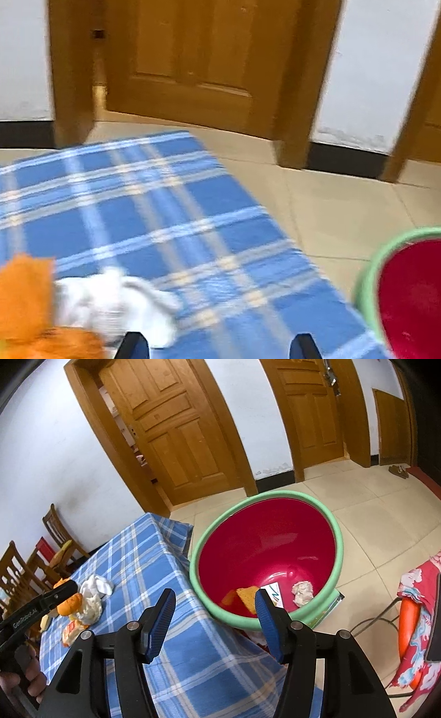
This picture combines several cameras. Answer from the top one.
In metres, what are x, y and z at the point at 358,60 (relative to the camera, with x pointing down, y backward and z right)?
(-0.435, -1.222, 0.480)

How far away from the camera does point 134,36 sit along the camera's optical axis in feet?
4.930

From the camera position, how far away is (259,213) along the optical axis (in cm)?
33.3

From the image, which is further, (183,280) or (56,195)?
(56,195)

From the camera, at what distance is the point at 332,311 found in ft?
0.814

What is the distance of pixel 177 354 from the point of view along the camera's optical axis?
0.206 m

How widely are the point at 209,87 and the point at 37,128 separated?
0.720 m

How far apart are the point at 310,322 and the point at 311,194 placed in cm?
114.3

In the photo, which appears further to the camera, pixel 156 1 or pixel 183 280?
pixel 156 1

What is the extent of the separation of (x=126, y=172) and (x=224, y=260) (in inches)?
5.66

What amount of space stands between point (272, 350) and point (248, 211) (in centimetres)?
14.0

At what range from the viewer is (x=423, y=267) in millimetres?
382

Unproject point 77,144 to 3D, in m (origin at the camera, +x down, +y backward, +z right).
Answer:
(-0.153, -1.432, -0.566)

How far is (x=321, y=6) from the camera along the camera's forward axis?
112.3 cm

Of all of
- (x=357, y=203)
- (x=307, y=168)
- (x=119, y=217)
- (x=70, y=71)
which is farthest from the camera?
(x=307, y=168)

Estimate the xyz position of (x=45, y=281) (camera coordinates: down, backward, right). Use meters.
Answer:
(0.042, -0.149, -0.078)

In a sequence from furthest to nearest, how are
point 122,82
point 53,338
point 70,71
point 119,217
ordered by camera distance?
1. point 122,82
2. point 70,71
3. point 119,217
4. point 53,338

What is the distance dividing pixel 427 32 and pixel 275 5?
1.874 ft

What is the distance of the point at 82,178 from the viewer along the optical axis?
0.345 metres

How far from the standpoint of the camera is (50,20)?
3.679ft

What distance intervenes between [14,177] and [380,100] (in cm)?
129.6

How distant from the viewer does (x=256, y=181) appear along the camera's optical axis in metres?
1.370

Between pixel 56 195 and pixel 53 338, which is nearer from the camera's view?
pixel 53 338
